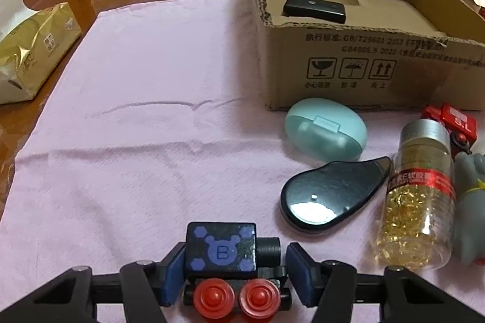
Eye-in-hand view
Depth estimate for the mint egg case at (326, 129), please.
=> 0.185m
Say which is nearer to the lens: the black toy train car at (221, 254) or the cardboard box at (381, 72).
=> The black toy train car
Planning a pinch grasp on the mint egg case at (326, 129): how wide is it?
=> 0.059m
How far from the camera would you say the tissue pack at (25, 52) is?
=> 0.229m
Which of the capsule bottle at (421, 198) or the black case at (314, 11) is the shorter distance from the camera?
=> The capsule bottle
